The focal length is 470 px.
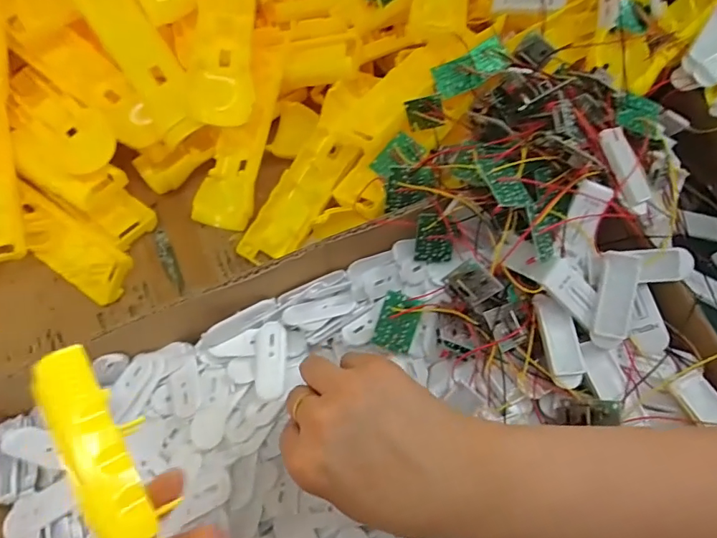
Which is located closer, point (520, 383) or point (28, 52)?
point (520, 383)

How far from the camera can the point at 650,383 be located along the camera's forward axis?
0.28 m

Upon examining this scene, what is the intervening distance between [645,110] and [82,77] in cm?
43.6

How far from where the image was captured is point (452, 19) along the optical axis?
1.222ft

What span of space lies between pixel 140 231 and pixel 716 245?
49.0cm

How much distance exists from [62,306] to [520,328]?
338mm

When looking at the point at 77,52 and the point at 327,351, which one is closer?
the point at 327,351

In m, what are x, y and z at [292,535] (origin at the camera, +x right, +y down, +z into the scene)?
(-0.039, 0.156, 0.277)

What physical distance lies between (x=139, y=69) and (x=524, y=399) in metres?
0.37

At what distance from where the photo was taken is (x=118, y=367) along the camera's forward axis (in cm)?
30.1

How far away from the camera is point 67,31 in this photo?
0.38 meters

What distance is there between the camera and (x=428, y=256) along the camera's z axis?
31.8 centimetres

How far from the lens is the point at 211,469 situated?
0.932ft

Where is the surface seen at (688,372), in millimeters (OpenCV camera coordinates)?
(201, 63, 287)

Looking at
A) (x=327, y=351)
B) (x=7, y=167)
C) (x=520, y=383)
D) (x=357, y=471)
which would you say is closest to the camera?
(x=357, y=471)

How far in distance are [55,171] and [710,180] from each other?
1.830 feet

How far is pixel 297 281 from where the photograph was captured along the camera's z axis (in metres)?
0.31

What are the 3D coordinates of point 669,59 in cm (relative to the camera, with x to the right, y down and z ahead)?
(24.2, -16.3, 36.9)

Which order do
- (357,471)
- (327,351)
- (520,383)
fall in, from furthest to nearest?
(327,351), (520,383), (357,471)

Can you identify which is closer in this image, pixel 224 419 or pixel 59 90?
pixel 224 419

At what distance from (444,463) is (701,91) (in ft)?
1.20

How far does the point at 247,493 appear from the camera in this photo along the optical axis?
28.2 centimetres

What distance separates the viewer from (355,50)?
1.300ft
